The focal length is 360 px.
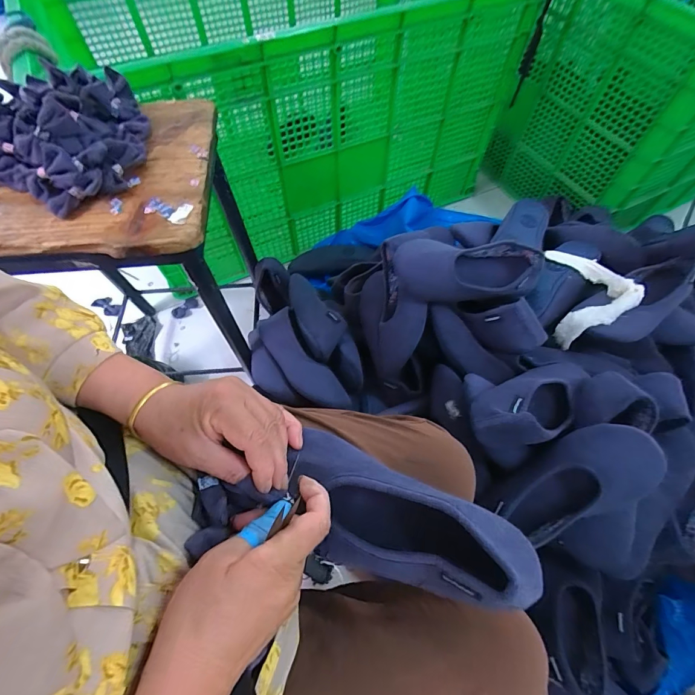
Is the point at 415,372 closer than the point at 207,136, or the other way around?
the point at 207,136

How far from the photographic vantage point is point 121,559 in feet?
0.67

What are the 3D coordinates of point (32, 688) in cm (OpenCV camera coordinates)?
(-12.5, 13.5, 14.1)

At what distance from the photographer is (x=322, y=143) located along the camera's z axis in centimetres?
82.4

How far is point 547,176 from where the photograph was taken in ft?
3.51

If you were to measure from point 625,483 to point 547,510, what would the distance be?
3.76 inches

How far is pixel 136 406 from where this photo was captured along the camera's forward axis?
289 mm

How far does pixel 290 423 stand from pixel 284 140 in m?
0.71

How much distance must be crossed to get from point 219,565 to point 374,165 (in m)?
0.95

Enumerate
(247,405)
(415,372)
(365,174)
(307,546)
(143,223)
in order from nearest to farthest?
1. (307,546)
2. (247,405)
3. (143,223)
4. (415,372)
5. (365,174)

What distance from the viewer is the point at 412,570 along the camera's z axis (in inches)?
10.70

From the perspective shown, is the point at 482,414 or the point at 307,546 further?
the point at 482,414

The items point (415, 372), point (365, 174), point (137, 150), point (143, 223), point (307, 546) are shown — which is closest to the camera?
point (307, 546)

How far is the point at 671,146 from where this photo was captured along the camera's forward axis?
0.80 meters

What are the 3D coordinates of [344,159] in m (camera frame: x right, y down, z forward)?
(-0.008, -0.465, 0.882)

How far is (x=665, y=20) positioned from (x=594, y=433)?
84.1 centimetres

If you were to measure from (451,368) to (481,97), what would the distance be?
78.1cm

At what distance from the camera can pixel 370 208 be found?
1.06 m

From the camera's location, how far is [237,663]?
0.21 meters

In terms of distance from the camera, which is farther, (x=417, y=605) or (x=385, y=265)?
(x=385, y=265)

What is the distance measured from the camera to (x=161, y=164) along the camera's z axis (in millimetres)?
469

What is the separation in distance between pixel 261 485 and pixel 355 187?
0.89m

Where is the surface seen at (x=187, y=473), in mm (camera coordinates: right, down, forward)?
(-137, 108, 306)
